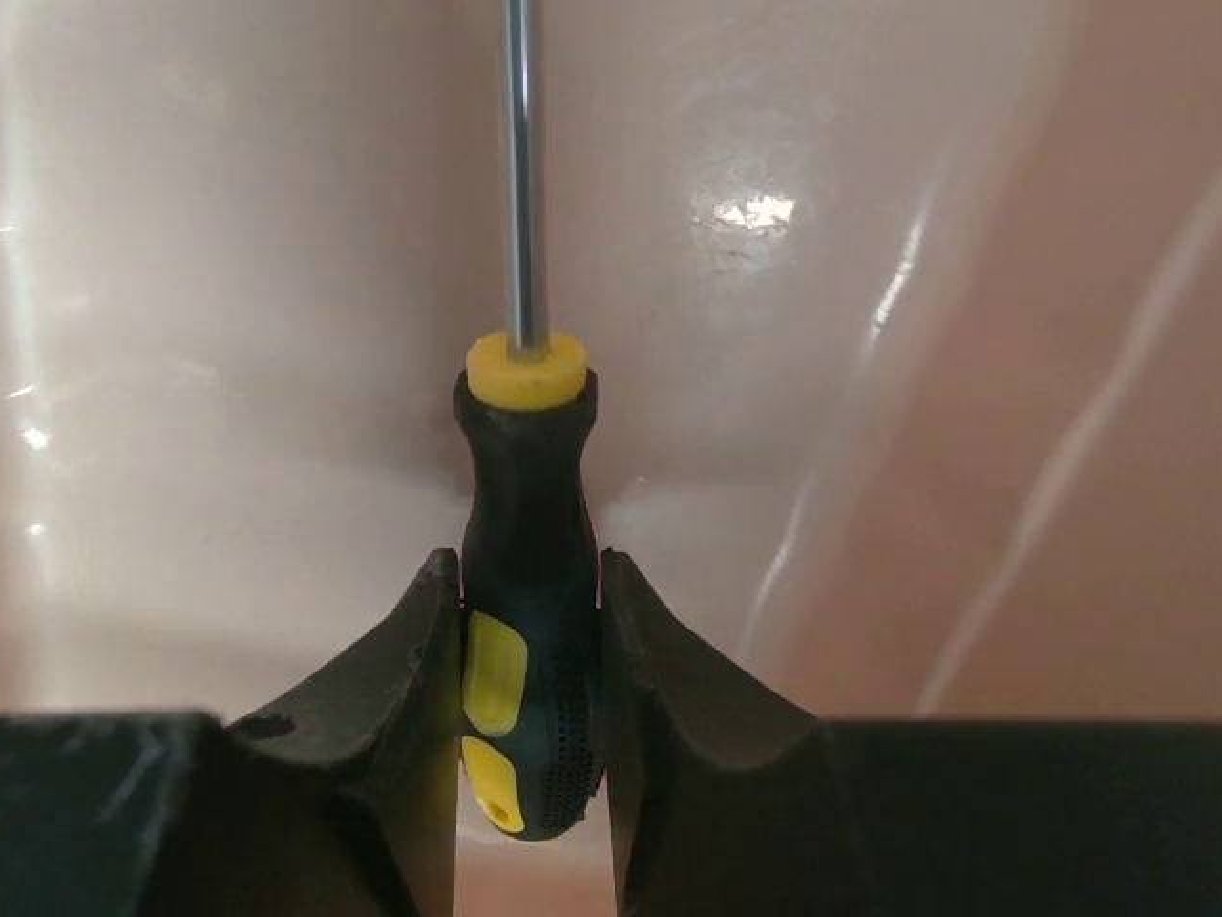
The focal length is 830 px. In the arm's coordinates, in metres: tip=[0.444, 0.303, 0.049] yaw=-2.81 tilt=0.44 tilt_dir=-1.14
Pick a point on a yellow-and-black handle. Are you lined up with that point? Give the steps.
Yellow-and-black handle: at (527, 497)
Where the gripper would land: (538, 564)
Error right in the picture ~ 0.000 m
Error up in the picture ~ 0.023 m
Picture right, in the arm's axes = (cos(yaw), sin(yaw)) = (cos(-2.81), sin(-2.81)) = (-0.946, -0.326)
Picture up, in the arm's axes = (-sin(yaw), cos(yaw)) = (0.326, -0.946)
Move = error right * picture right + error up * picture up = 0.000 * (-0.946, -0.326) + 0.023 * (0.326, -0.946) = (0.007, -0.022) m
New position = tip + move = (0.444, 0.303) + (0.007, -0.022) = (0.451, 0.281) m
Length of the move = sqrt(0.007**2 + (-0.022)**2) = 0.023 m
Lined up (within 0.02 m)? 0.023 >= 0.02, so no
